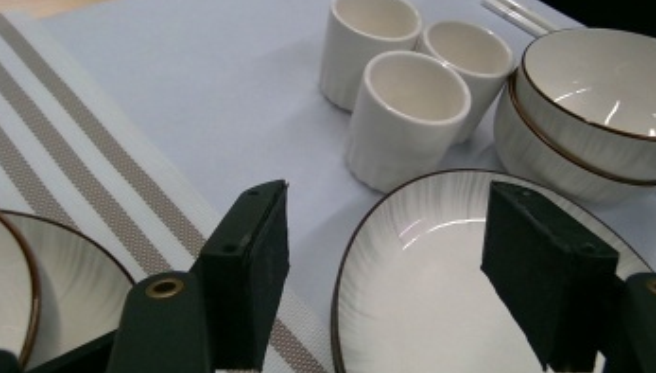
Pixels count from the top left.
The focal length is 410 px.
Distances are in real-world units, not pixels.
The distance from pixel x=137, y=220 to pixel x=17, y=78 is 14.2 centimeters.
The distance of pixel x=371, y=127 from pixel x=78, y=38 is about 23.7 centimeters.
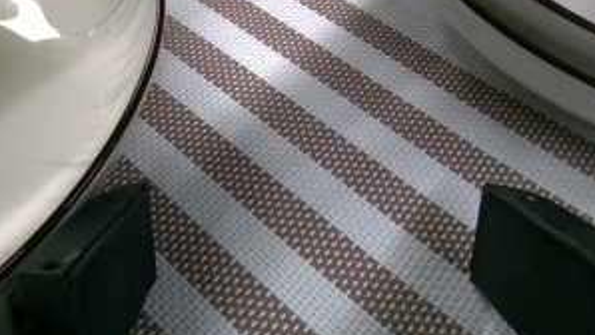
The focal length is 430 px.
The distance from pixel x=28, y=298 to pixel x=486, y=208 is 7.8 centimeters.
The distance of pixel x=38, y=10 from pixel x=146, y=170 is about 6.6 centimeters.
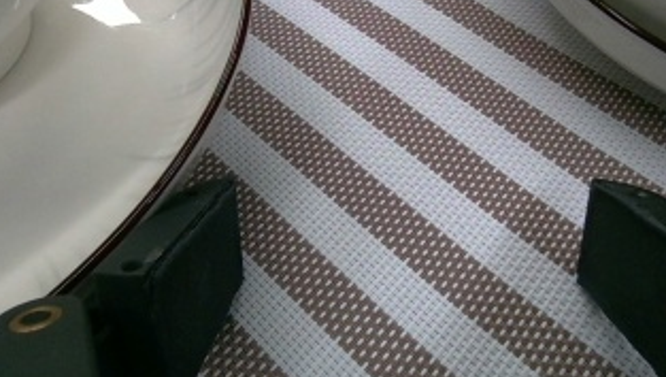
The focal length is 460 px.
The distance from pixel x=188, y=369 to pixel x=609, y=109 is 11.6 centimeters.
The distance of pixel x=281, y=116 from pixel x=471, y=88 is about 5.2 centimeters.
